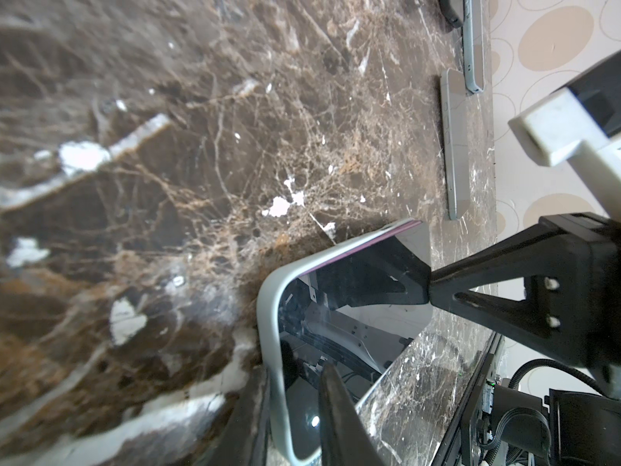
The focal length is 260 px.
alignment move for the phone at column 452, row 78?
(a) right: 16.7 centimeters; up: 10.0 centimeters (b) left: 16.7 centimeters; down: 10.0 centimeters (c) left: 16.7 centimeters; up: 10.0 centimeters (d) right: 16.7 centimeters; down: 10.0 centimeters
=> a
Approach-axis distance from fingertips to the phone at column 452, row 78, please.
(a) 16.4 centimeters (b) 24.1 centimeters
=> b
